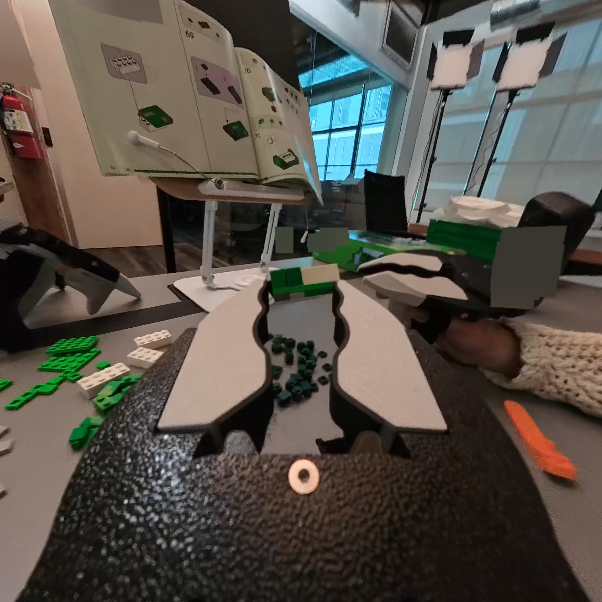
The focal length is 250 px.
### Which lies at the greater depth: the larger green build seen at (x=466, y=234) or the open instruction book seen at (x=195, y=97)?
The larger green build is more distant.

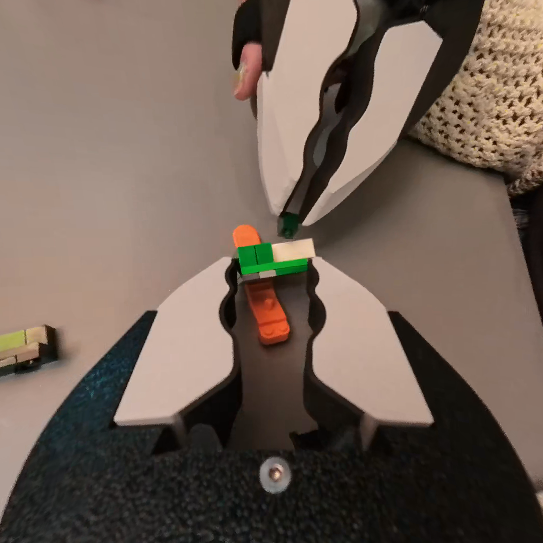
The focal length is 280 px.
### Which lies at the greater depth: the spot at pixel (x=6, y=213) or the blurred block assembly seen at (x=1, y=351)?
The spot at pixel (x=6, y=213) is more distant.

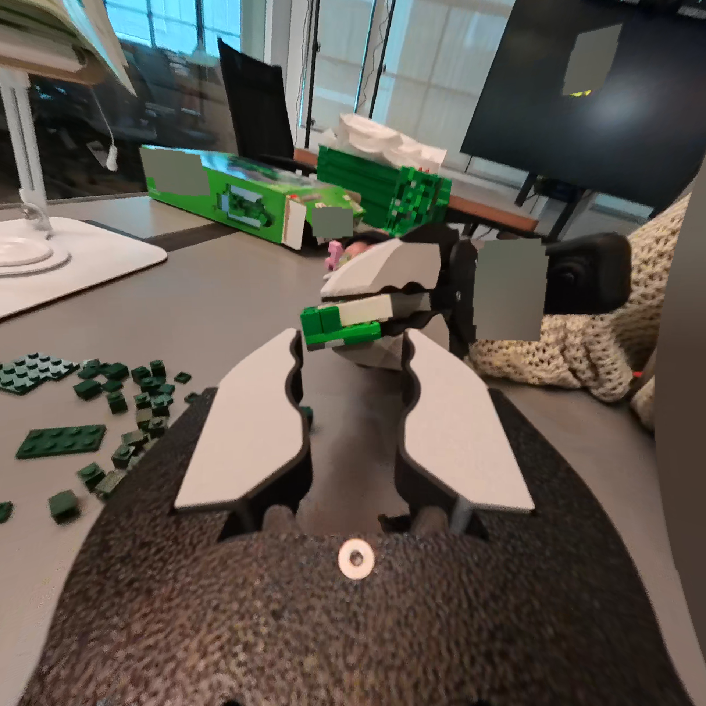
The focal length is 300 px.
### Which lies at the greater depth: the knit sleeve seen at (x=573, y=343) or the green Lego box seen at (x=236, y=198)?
The green Lego box is more distant.

